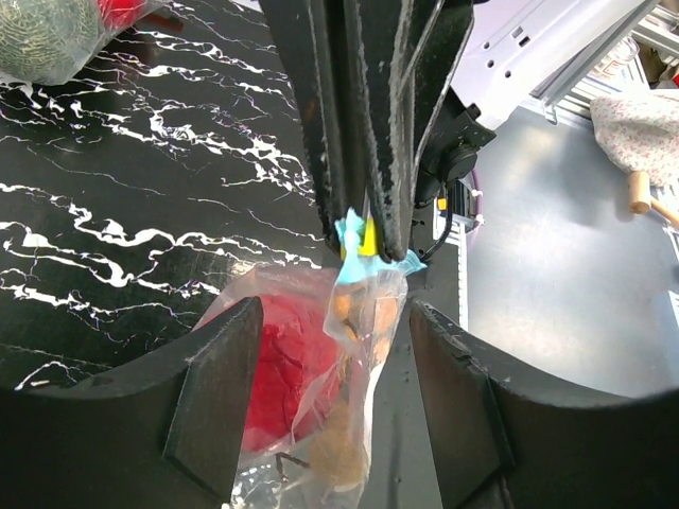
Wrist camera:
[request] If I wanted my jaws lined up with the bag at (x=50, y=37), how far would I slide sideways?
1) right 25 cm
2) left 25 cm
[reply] 2) left 25 cm
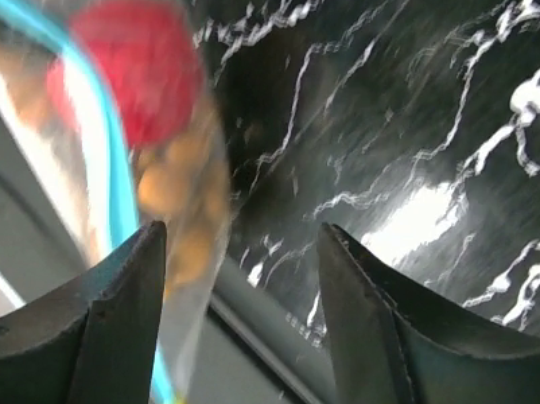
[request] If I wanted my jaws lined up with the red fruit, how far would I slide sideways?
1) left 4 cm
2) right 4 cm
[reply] 1) left 4 cm
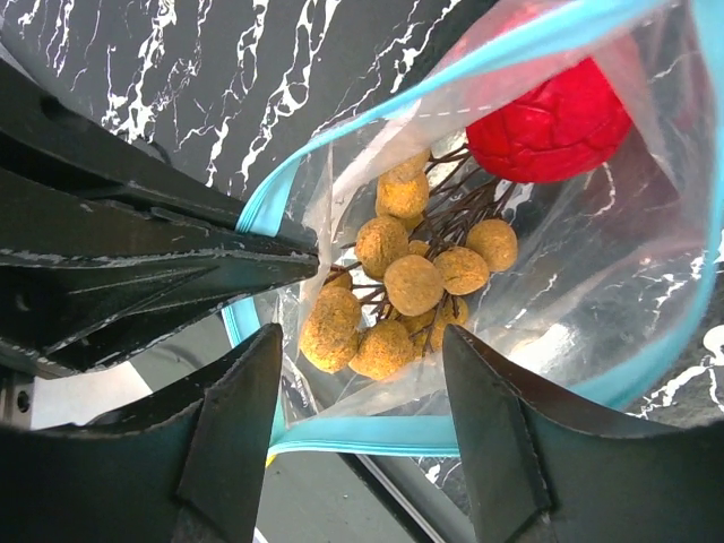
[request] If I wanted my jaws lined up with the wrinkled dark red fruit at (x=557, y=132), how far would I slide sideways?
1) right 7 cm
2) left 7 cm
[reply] 1) right 7 cm
